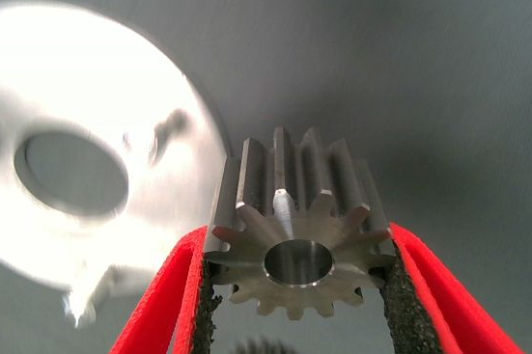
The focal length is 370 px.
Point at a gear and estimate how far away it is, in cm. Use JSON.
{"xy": [309, 260], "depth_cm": 8.7}
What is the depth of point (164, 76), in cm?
14.0
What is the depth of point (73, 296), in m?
0.198
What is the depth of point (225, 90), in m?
0.145
